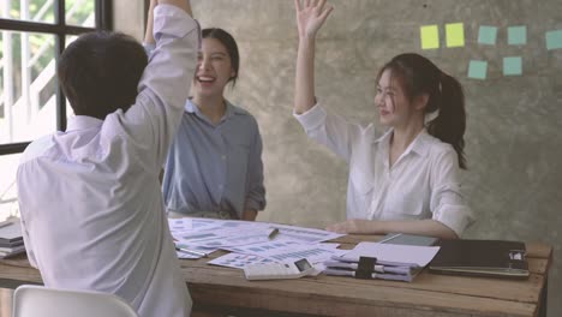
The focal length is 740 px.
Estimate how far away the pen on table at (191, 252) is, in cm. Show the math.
Edges: (175, 248), (206, 255)
Real size ≈ 9.4 cm
Size in pixels = sqrt((206 - 175)^2 + (255 - 248)^2) = 32 px
Distance from the camera = focal length * real size / size in pixels = 740 * 9.4 / 32 = 217.4 cm
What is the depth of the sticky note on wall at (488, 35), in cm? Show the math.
Edges: (477, 35), (496, 35)
Real size ≈ 9.2 cm
Size in pixels = 496 - 477 = 19 px
Distance from the camera = focal length * real size / size in pixels = 740 * 9.2 / 19 = 358.3 cm
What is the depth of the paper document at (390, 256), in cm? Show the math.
Edges: (347, 251), (434, 257)
Real size ≈ 25.1 cm
Size in pixels = sqrt((434 - 347)^2 + (257 - 251)^2) = 87 px
Distance from the camera = focal length * real size / size in pixels = 740 * 25.1 / 87 = 213.5 cm
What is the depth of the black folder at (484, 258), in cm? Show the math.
Edges: (428, 265), (528, 271)
Real size ≈ 27.9 cm
Size in pixels = sqrt((528 - 428)^2 + (271 - 265)^2) = 100 px
Distance from the camera = focal length * real size / size in pixels = 740 * 27.9 / 100 = 206.5 cm
